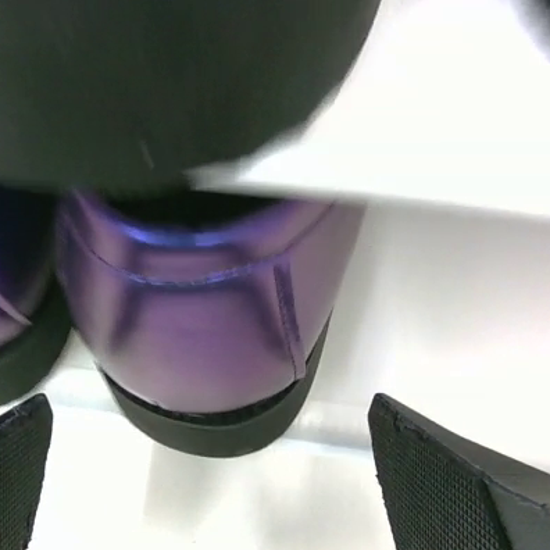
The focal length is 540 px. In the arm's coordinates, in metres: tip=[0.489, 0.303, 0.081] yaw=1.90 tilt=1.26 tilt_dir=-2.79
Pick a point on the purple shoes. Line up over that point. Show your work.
Purple shoes: pixel (192, 311)
Spot straight below the gripper: (208, 408)
Offset right in the picture ≈ 0.000 m
Offset up in the picture ≈ 0.014 m
Picture right, in the arm's axes = (cos(yaw), sin(yaw)) = (cos(1.90), sin(1.90)) = (-0.323, 0.946)
Picture up, in the arm's axes = (-sin(yaw), cos(yaw)) = (-0.946, -0.323)
Move = offset right × picture right + offset up × picture up = 0.000 × (-0.323, 0.946) + 0.014 × (-0.946, -0.323) = (-0.013, -0.005) m
Goal = tip + move = (0.489, 0.303) + (-0.013, -0.005) = (0.476, 0.298) m
Length of the move = √((-0.013)² + (-0.005)²) = 0.014 m
Lined up to begin with (within 0.02 m)? 0.014 < 0.02, so yes
